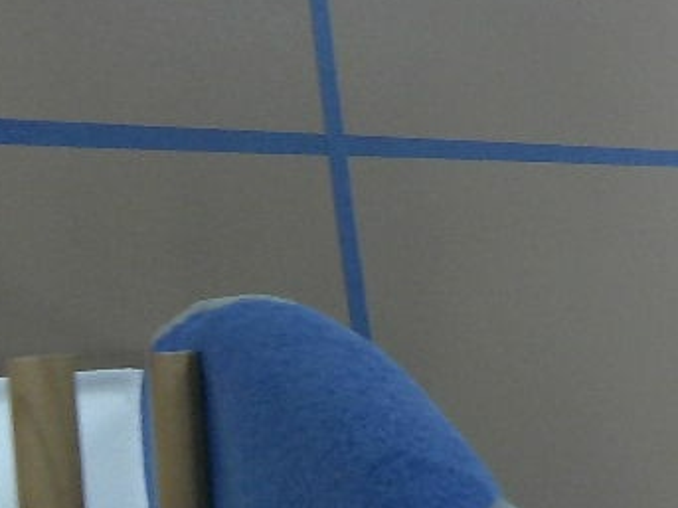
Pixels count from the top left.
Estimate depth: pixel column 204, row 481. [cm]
20.2 cm
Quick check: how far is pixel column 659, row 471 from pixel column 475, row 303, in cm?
15.1 cm
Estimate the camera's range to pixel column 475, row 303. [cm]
45.0 cm
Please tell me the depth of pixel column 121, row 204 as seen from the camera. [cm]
36.4 cm
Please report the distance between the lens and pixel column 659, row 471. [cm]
49.9 cm
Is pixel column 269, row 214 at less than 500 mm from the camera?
yes
